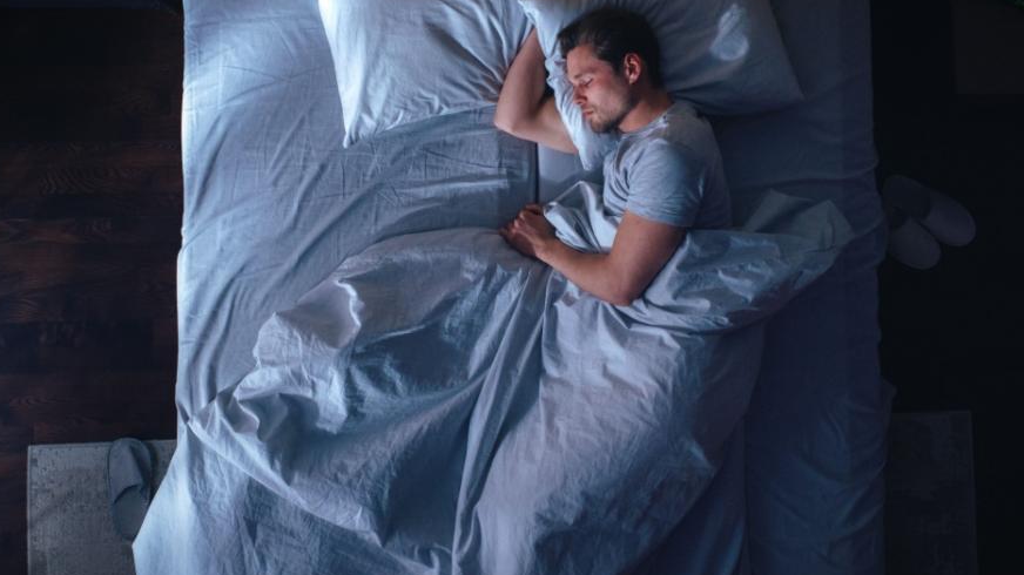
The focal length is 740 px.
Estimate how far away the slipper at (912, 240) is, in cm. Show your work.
Edge pixels: (893, 227), (933, 266)
Real size across the view ≈ 15.6 cm
Apparent size = √((933 − 893)² + (266 − 227)²) = 56 px
Depth = focal length × real size / apparent size = 740 × 15.6 / 56 = 206.1 cm
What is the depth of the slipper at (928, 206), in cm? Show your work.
Edge pixels: (885, 181), (974, 238)
Real size across the view ≈ 29.2 cm
Apparent size = √((974 − 885)² + (238 − 181)²) = 106 px
Depth = focal length × real size / apparent size = 740 × 29.2 / 106 = 203.8 cm
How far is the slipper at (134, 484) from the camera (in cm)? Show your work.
Edge pixels: (131, 438), (131, 543)
Real size across the view ≈ 27.9 cm
Apparent size = 543 − 438 = 105 px
Depth = focal length × real size / apparent size = 740 × 27.9 / 105 = 196.6 cm
